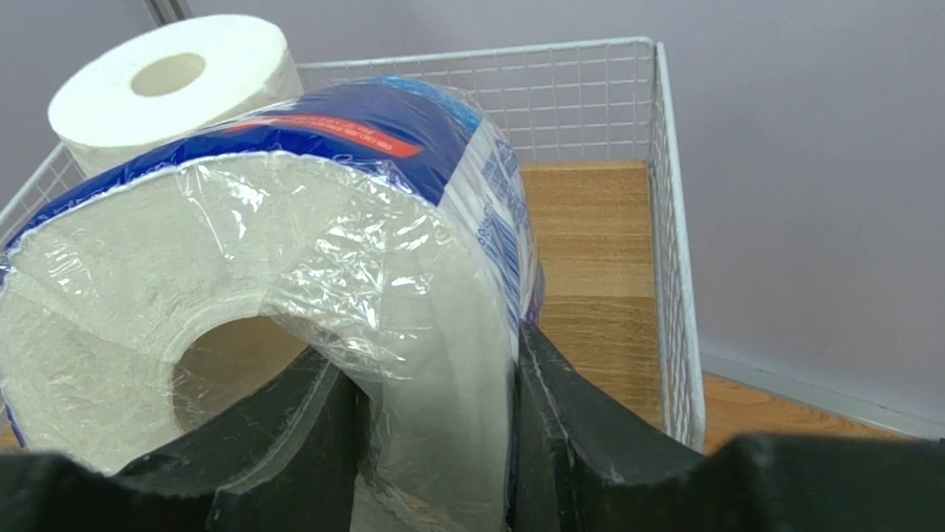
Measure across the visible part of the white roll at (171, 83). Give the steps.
Actual size ≈ 10.5 cm
Endpoints: (53, 129), (284, 40)
Size in pixels = √((284 - 53)² + (129 - 40)²) = 248 px
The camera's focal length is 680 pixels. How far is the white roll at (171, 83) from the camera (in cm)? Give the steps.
Distance = focal length · actual size / size in pixels = 680 · 10.5 / 248 = 28.8 cm
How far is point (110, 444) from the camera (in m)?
0.123
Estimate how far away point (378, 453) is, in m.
0.119
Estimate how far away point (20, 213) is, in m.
0.318
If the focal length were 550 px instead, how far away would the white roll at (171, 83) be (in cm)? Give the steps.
Distance = focal length · actual size / size in pixels = 550 · 10.5 / 248 = 23.3 cm
